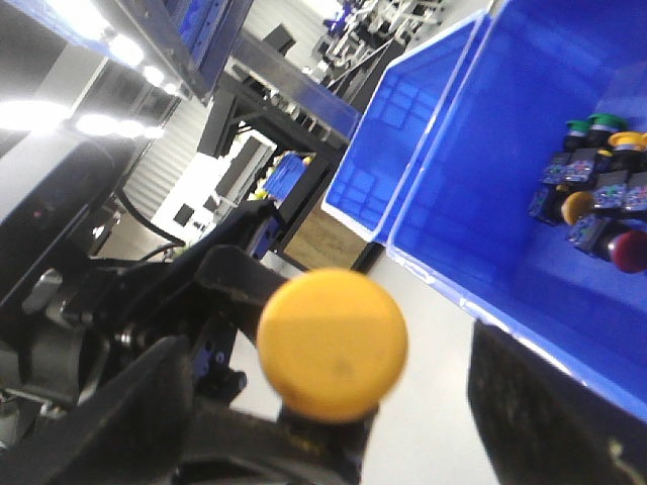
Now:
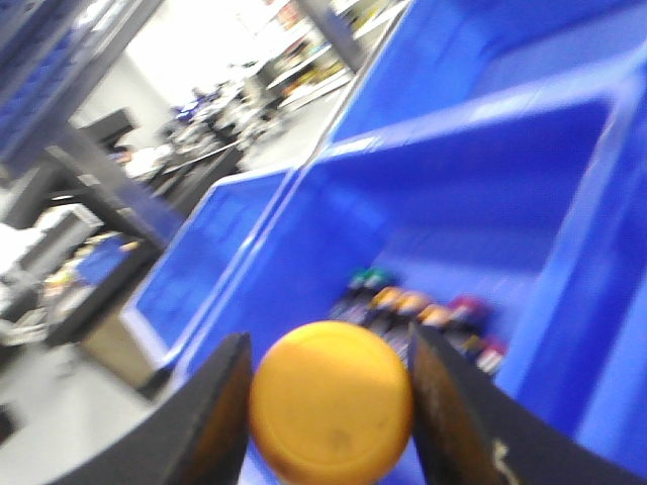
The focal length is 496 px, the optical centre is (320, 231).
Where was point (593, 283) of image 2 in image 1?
out of view
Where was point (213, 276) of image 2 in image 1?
[397, 165]
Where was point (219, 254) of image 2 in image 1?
[402, 138]
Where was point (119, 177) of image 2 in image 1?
[295, 77]
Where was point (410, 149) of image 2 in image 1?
out of view
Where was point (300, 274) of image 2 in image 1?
[503, 134]
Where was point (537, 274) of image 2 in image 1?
out of view
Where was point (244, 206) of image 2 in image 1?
[421, 86]
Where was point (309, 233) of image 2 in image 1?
[511, 86]
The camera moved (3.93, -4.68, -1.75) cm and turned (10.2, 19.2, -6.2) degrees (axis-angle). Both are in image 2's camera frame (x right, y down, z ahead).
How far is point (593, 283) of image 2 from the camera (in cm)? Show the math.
Match in image 1: out of view, so can't triangulate
Depth: about 26.4 cm
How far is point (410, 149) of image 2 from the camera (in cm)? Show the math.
Match in image 1: out of view, so can't triangulate
Depth: about 49.4 cm
